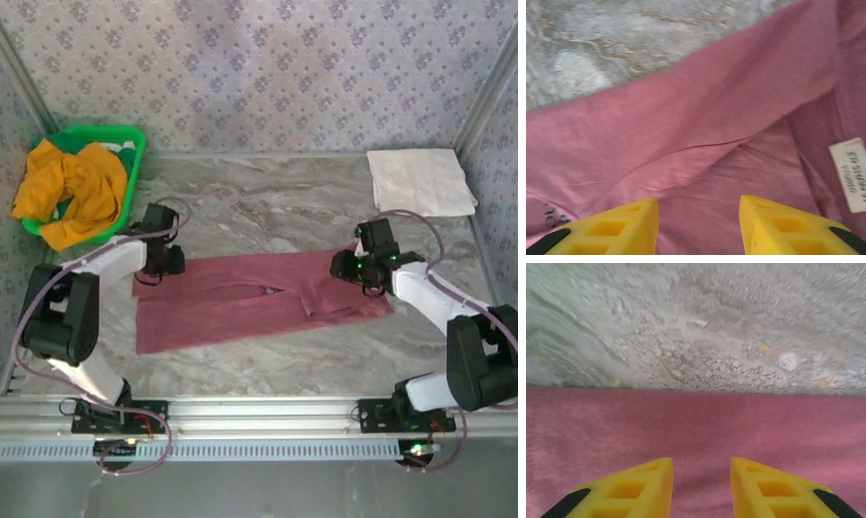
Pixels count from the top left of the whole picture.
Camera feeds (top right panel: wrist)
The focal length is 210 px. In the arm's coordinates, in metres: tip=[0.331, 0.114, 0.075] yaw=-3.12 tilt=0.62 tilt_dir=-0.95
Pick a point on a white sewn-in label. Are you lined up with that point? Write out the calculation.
White sewn-in label: at (850, 175)
Spot straight below the gripper: (728, 182)
Gap right in the image ≈ 0.073 m
Gap up in the image ≈ 0.006 m
Image right, in the arm's axes = (cos(yaw), sin(yaw)) = (cos(-3.12), sin(-3.12)) = (-1.000, -0.022)
Image up, in the arm's axes = (-sin(yaw), cos(yaw)) = (0.022, -1.000)
Move = gap right · image right + gap up · image up = 0.073 · (-1.000, -0.022) + 0.006 · (0.022, -1.000) = (-0.073, -0.008) m
New position = tip + move = (0.331, 0.114) + (-0.073, -0.008) = (0.258, 0.106) m
Distance to move = √((-0.073)² + (-0.008)²) = 0.073 m
Lined up (within 0.02 m)? 0.073 ≥ 0.02, so no
